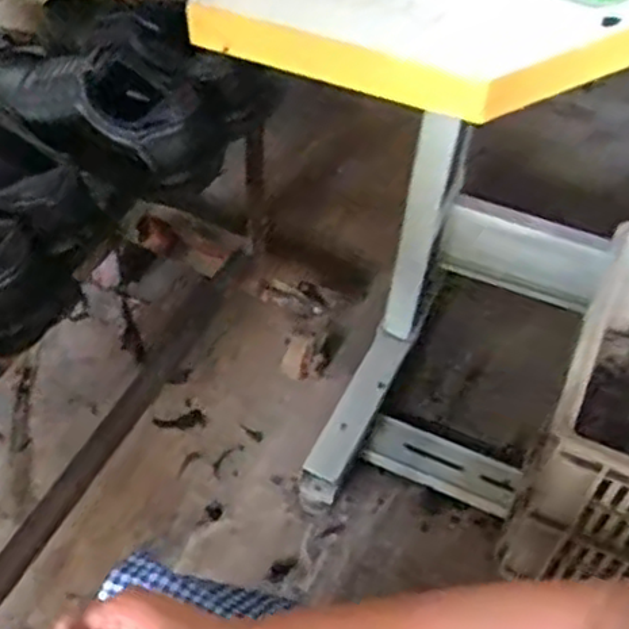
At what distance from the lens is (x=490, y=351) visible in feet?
4.30

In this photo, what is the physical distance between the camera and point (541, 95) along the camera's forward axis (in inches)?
22.81

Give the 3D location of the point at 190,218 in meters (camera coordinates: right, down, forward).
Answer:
(-0.190, -0.146, 1.270)

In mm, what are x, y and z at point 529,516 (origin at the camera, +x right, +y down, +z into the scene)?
(243, 229, 1001)

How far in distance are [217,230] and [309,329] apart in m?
0.21

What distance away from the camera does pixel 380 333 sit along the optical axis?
4.260 ft

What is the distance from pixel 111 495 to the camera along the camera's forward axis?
1.19 meters

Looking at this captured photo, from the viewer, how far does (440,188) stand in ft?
3.65

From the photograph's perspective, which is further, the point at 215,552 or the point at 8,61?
the point at 215,552

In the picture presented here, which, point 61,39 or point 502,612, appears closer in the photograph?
point 502,612

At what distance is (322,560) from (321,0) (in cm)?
77.3

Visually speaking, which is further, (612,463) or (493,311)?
(493,311)

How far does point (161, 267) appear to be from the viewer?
55.39 inches

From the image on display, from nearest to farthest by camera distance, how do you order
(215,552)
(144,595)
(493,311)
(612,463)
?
(144,595)
(612,463)
(215,552)
(493,311)

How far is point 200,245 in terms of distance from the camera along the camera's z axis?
1309 mm

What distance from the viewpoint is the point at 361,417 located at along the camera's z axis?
3.981 feet

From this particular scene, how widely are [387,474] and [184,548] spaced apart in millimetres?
303

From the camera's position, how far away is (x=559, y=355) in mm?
1309

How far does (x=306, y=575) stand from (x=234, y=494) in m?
0.15

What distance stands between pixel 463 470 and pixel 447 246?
313 mm

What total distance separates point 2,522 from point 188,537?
26.3 centimetres

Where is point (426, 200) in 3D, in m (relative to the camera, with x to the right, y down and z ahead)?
(0.147, -0.151, 1.140)

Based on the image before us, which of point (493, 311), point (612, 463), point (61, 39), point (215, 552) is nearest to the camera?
point (612, 463)
